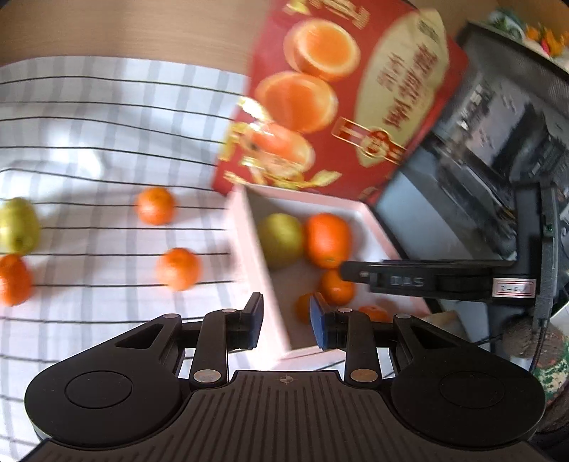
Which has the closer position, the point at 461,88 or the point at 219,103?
the point at 219,103

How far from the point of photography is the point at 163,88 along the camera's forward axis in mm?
283

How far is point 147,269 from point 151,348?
0.21 metres

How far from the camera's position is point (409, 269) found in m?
0.16

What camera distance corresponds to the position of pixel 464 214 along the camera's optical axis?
0.40 metres

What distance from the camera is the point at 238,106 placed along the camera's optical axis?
0.30 m

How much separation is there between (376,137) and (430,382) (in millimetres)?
312

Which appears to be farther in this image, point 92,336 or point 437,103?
point 437,103

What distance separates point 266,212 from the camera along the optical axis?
1.072ft

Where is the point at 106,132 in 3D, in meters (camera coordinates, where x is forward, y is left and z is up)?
(0.252, 0.216, 0.124)

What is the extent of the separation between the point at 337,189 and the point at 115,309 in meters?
0.30

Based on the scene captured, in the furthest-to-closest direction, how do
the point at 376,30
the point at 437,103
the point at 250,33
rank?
the point at 437,103 → the point at 250,33 → the point at 376,30

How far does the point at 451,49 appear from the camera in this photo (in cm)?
23.9

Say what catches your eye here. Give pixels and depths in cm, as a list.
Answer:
- white box (248, 263): 24.5 cm

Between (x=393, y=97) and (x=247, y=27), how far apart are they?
207 mm

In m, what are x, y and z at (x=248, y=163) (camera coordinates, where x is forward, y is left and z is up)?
(0.332, 0.046, 0.092)

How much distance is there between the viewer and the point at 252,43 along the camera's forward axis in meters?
0.28

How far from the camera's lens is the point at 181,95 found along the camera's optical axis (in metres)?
0.30
